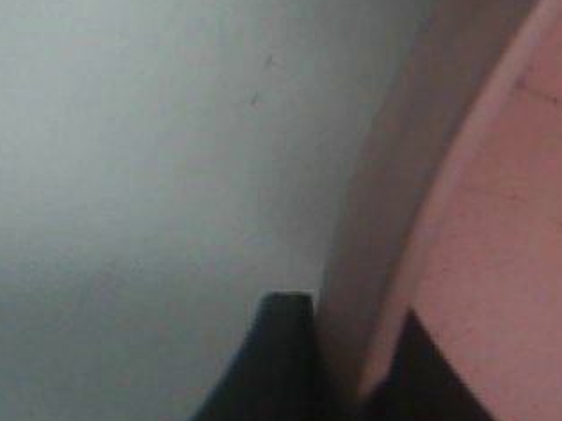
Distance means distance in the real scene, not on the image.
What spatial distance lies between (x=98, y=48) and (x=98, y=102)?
1.2cm

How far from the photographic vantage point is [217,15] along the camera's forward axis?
0.202m

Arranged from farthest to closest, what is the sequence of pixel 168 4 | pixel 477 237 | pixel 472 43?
pixel 168 4, pixel 477 237, pixel 472 43

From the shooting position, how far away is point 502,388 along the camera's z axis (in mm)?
131

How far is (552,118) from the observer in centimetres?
11.9

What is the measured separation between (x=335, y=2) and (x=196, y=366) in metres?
0.097

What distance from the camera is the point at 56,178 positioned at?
0.637 ft

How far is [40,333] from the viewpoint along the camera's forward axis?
7.96 inches

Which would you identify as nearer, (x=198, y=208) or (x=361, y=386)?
(x=361, y=386)

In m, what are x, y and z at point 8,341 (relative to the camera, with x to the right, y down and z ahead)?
(-0.058, 0.028, 0.199)

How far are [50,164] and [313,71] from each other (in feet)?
0.222

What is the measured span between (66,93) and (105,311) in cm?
5.2

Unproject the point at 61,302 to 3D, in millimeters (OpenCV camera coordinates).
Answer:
(-48, 20, 203)

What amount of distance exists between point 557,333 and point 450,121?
0.062 meters

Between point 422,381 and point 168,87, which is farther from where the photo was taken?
point 168,87

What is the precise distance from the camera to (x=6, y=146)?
0.187m

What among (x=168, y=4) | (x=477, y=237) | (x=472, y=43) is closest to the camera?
(x=472, y=43)

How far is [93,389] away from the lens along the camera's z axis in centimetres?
21.4

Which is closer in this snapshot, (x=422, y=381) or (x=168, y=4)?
(x=422, y=381)

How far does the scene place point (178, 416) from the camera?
0.230m

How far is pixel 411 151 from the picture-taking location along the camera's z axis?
0.089 m

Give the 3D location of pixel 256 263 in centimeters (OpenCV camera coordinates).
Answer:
(-0.6, 1.3, 22.7)
